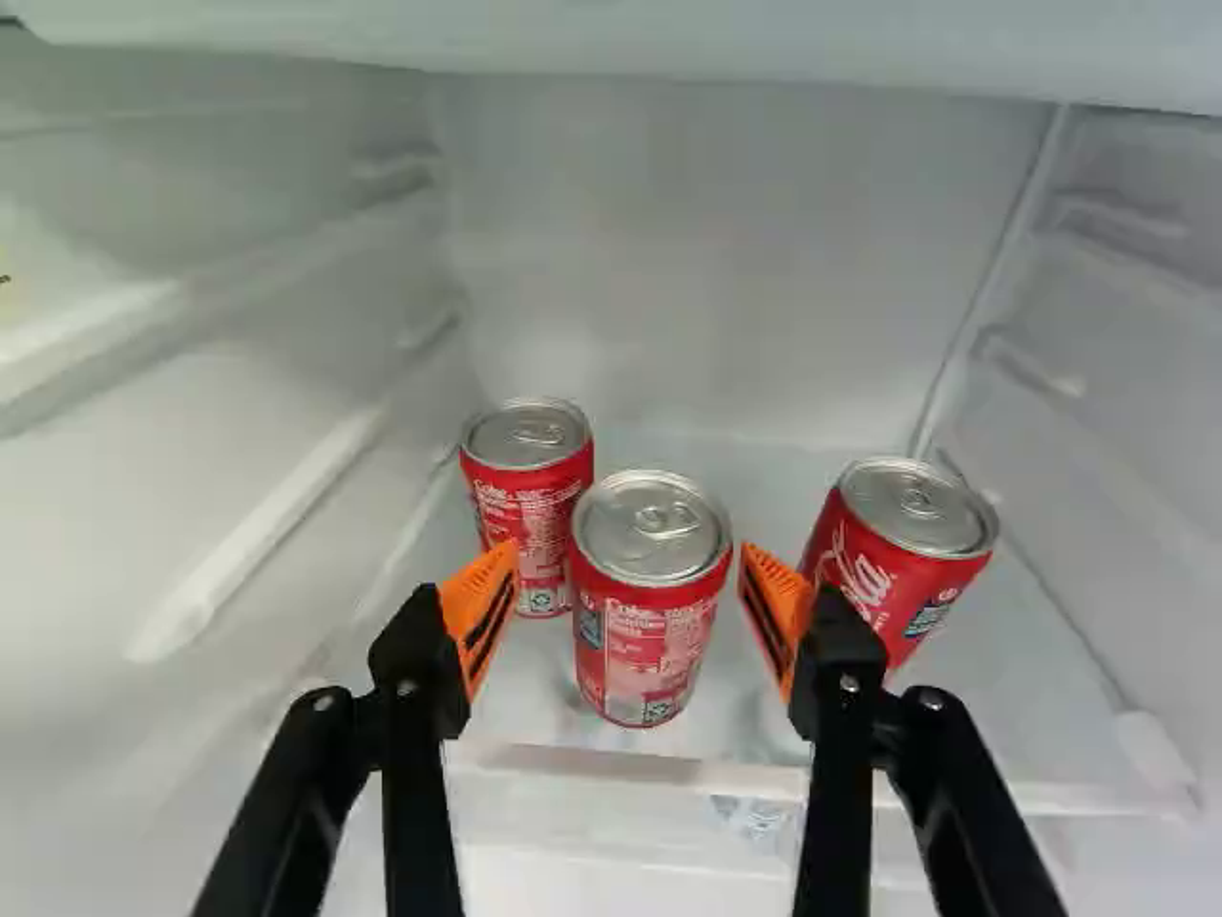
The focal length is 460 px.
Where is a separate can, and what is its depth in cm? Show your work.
Pixel: (652, 535)
Edges: (578, 593), (715, 605)
Size in pixels = √((715 - 578)² + (605 - 593)²) = 138 px
Physical size ≈ 4.6 cm
Distance from the camera = focal length × physical size / size in pixels = 460 × 4.6 / 138 = 15.3 cm
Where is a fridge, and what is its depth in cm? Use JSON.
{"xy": [799, 239], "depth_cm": 30.0}
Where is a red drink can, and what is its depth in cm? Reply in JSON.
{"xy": [902, 535], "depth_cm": 15.8}
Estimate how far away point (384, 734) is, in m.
0.108
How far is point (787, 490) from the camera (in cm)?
35.3
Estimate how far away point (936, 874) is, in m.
0.095
